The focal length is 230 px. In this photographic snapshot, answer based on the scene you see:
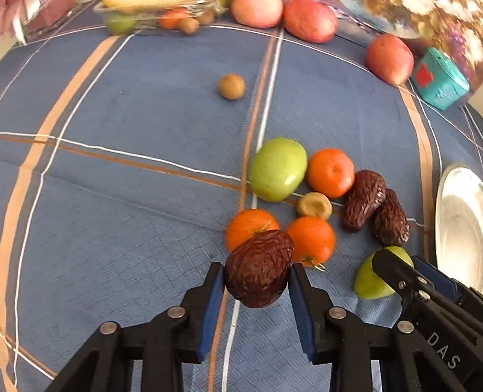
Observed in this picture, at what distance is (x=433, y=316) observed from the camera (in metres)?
0.060

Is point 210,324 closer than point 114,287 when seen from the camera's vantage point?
Yes

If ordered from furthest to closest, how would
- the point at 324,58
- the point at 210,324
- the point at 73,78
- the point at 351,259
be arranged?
the point at 324,58, the point at 73,78, the point at 351,259, the point at 210,324

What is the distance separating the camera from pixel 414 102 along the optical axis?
256 mm

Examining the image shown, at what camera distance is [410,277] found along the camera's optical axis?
0.336 ft

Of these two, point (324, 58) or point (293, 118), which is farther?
point (324, 58)

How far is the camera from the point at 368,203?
16.2cm

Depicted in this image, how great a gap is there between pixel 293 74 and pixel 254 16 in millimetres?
116

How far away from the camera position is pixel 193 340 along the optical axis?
64 mm

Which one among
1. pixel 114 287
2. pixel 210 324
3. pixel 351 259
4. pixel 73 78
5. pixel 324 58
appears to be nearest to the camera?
pixel 210 324

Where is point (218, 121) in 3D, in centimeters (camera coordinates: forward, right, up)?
(19.6, -2.0, 6.6)

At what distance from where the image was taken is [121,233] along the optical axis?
0.504 feet

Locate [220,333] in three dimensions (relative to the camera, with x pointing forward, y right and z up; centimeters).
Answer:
(13.8, -1.6, -9.4)

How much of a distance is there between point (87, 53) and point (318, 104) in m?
0.310

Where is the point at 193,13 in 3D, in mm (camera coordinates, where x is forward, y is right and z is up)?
(216, -63, 228)

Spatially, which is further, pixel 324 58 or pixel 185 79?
pixel 324 58

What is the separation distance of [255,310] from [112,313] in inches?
4.17

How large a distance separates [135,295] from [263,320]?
0.303 feet

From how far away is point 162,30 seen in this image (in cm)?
23.8

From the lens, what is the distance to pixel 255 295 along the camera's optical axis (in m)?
0.104

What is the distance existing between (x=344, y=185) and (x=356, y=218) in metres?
0.027

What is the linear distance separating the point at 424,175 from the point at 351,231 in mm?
143

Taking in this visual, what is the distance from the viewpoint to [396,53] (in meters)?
0.214
